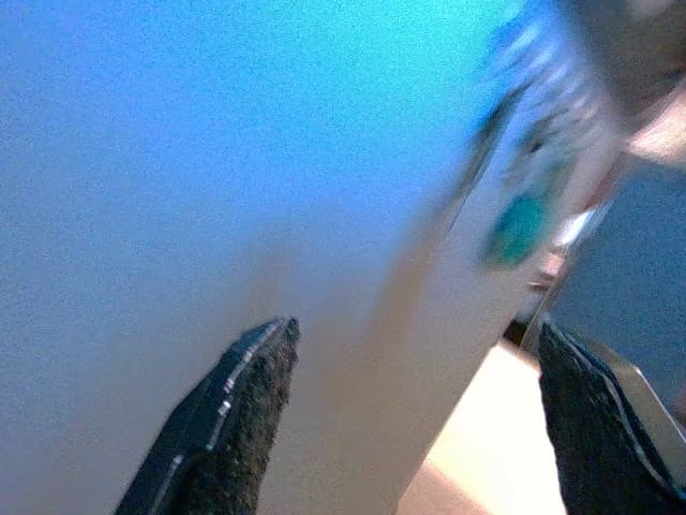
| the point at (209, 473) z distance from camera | 6.8cm |
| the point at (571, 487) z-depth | 8.3cm |
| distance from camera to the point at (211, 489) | 7.0cm |
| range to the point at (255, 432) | 8.7cm |
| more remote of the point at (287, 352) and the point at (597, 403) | the point at (287, 352) |
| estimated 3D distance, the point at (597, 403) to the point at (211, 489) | 7.0cm |
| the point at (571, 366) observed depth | 9.0cm |
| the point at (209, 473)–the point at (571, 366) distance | 7.3cm |
